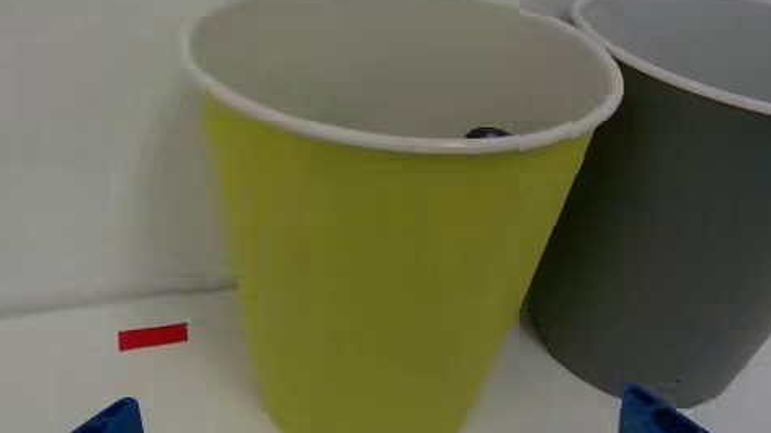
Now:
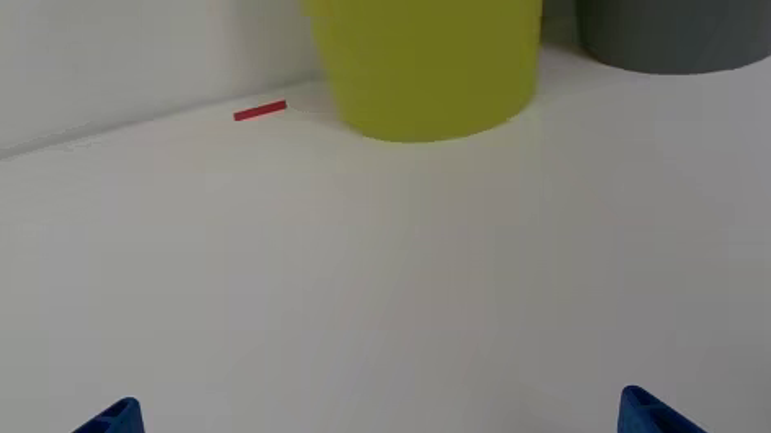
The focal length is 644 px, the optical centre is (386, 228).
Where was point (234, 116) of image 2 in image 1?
[118, 338]
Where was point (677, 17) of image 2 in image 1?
[639, 361]
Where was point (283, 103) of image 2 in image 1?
[181, 333]
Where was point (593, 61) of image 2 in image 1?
[538, 351]
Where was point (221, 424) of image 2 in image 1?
out of view
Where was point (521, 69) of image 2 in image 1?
[472, 394]
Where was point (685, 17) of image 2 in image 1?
[648, 363]
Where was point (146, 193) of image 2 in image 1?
out of view
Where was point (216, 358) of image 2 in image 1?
out of view
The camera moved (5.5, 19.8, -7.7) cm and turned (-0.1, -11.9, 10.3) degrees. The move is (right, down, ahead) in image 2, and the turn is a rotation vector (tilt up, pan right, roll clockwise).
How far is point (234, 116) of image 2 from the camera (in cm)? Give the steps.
Match in image 1: (118, 338)
Lens distortion: small
With the camera's turn undone = (118, 338) rotated by (0.1, 11.9, -10.3) degrees = (286, 362)
Parallax in y = 362 − 116 = 246 px
Pixels from centre = 362 − 228 = 134 px
Depth = (focal length × move down − pixels from centre × move ahead) / parallax = (644 × 19.8 − 134 × (-7.7)) / 246 = (12751.2 − (-1031.8)) / 246 = 13783 / 246 = 56.0 cm
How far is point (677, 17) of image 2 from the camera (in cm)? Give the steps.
Match in image 1: (639, 361)
Lens distortion: small
With the camera's turn undone = (639, 361) rotated by (0.1, 11.9, -10.3) degrees = (832, 310)
Parallax in y = 310 − 17 = 293 px
Pixels from centre = 310 − 228 = 82 px
Depth = (focal length × move down − pixels from centre × move ahead) / parallax = (644 × 19.8 − 82 × (-7.7)) / 293 = (12751.2 − (-631.4)) / 293 = 13382.6 / 293 = 45.7 cm
